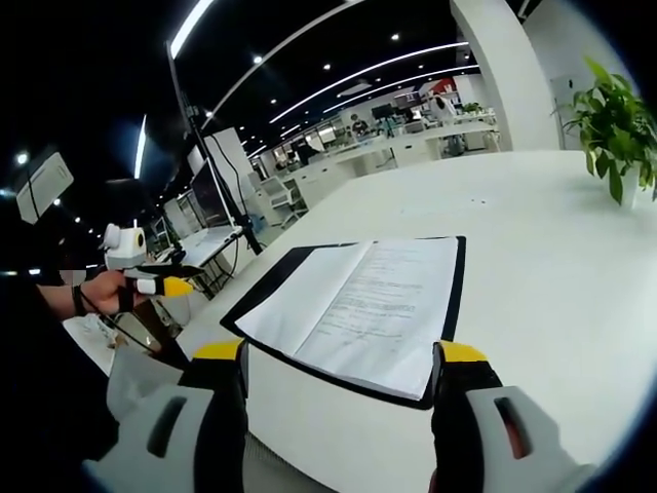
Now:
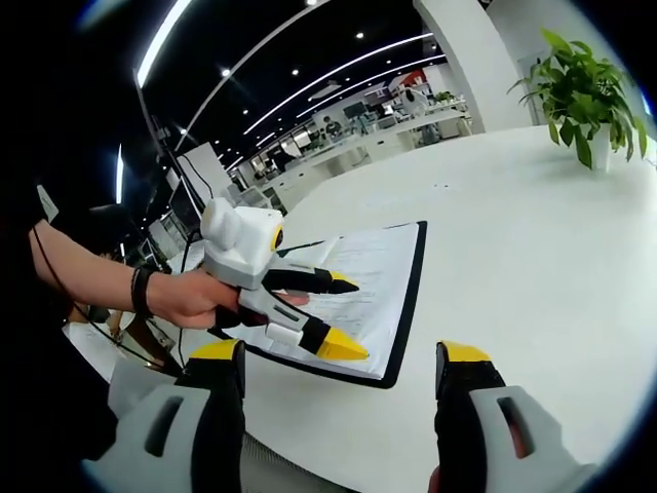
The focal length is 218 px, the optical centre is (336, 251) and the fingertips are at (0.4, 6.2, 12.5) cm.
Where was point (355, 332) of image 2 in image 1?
[395, 349]
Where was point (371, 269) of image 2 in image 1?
[409, 281]
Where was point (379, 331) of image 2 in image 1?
[420, 350]
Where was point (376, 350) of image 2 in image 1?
[417, 371]
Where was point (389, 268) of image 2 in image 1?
[429, 283]
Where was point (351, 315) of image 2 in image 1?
[389, 330]
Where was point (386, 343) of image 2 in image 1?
[427, 363]
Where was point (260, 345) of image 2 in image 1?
[282, 349]
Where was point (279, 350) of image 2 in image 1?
[306, 358]
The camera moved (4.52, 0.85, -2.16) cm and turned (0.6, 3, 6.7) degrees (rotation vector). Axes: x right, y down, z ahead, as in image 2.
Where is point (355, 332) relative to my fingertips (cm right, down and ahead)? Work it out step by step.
Same point in image 1: (395, 349)
Lens distortion: too large to triangulate
Depth by eye ~ 25.3 cm
Right of the camera ~ 2.4 cm
Down from the camera ~ 10.0 cm
Offset = (right, down, depth) - fingertips = (2.4, 10.0, 25.3) - (0.4, 6.2, 12.5) = (2.0, 3.8, 12.8) cm
Between the fingers? no
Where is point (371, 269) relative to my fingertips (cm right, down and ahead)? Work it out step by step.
Same point in image 1: (409, 281)
Lens distortion: too large to triangulate
Depth by eye ~ 35.3 cm
Right of the camera = (x - centre x) * depth / focal length = (371 - 336) * 35.3 / 218 = 5.7 cm
Down from the camera = (y - centre y) * depth / focal length = (269 - 251) * 35.3 / 218 = 2.9 cm
Offset = (right, down, depth) - fingertips = (5.7, 2.9, 35.3) - (0.4, 6.2, 12.5) = (5.3, -3.3, 22.8) cm
Between the fingers? no
